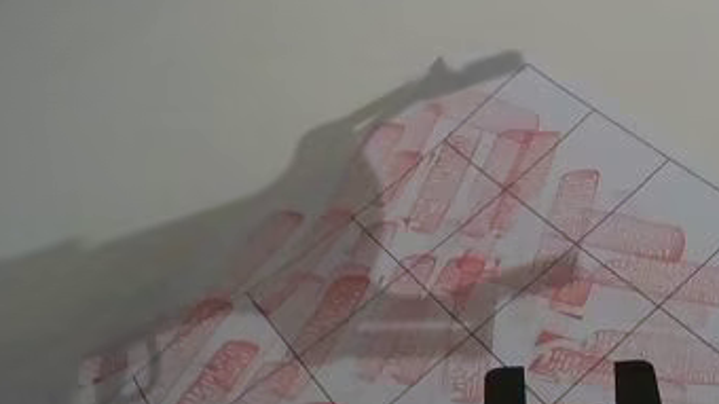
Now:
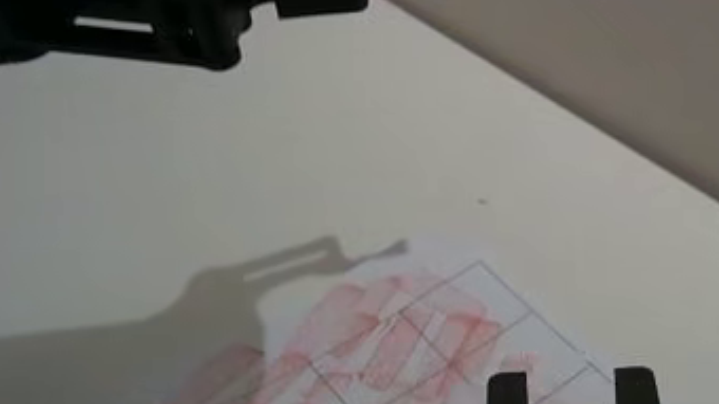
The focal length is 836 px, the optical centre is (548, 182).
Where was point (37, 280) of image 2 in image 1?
[84, 184]
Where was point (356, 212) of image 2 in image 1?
[391, 42]
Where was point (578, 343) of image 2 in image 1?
[650, 137]
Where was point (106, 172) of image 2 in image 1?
[141, 60]
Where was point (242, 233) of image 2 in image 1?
[274, 92]
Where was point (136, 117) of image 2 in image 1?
out of view
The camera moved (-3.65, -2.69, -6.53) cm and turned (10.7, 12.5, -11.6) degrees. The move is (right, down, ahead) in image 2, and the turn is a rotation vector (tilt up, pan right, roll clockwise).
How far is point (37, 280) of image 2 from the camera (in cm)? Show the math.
Same point in image 1: (84, 184)
Lens distortion: small
Without the rotation = (84, 184) rotated by (-10.7, -12.5, 11.6) degrees = (-203, 223)
Shift in x = -203 − 37 = -240 px
Pixels from centre = -203 − 548 = -751 px
Depth = (focal length × move right − pixels from centre × move ahead) / shift = (836 × (-3.65) − (-751) × (-6.53)) / (-240) = (-3051.4 − 4904.03) / (-240) = -7955.43 / (-240) = 33.1 cm
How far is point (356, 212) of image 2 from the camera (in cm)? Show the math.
Same point in image 1: (391, 42)
Lens distortion: small
Without the rotation = (391, 42) rotated by (-10.7, -12.5, 11.6) degrees = (214, 146)
Shift in x = 214 − 356 = -142 px
Pixels from centre = 214 − 548 = -334 px
Depth = (focal length × move right − pixels from centre × move ahead) / shift = (836 × (-3.65) − (-334) × (-6.53)) / (-142) = (-3051.4 − 2181.02) / (-142) = -5232.42 / (-142) = 36.8 cm
